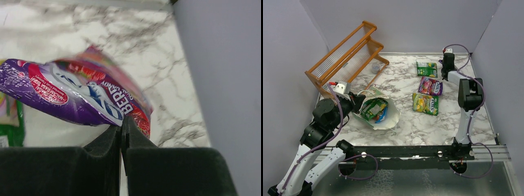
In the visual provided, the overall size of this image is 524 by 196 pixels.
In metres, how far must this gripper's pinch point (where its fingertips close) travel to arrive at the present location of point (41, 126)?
0.103

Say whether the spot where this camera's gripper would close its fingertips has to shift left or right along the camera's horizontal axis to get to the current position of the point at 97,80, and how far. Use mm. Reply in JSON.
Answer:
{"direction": "left", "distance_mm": 22}

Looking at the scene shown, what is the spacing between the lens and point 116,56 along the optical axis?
24.5 cm

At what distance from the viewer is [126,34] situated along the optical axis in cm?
26.1

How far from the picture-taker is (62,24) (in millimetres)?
217

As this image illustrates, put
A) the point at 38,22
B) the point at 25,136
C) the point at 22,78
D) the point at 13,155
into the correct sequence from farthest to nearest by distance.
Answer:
the point at 38,22 > the point at 25,136 > the point at 22,78 > the point at 13,155

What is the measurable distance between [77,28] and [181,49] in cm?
19.4

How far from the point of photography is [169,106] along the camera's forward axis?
0.888ft

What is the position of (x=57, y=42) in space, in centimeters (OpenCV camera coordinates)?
(-9.7, -7.3, 21.0)

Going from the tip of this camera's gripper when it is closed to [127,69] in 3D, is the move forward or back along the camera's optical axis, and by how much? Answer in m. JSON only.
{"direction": "forward", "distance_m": 0.100}

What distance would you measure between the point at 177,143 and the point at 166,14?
0.796ft

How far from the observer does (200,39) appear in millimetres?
321

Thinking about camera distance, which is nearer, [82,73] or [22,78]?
[22,78]

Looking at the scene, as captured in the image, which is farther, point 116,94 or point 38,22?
point 38,22

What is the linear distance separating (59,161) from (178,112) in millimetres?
264

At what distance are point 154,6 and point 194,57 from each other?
0.424 ft

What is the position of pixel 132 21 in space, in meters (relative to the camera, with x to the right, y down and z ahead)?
(0.003, -0.131, 0.272)

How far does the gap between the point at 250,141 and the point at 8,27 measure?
391 mm

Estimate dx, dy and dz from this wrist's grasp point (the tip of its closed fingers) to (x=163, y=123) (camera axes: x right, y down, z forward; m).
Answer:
(0.059, 0.022, 0.110)

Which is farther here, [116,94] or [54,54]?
[54,54]

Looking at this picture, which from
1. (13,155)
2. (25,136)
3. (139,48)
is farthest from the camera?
(139,48)

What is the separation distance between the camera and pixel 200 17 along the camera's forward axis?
1.030 ft

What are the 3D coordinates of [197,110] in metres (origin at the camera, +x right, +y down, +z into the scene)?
(0.124, 0.022, 0.299)

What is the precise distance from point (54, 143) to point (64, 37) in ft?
0.453

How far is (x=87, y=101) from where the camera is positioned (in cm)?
11.0

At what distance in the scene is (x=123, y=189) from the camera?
0.072 metres

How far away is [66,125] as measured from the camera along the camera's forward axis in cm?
19.6
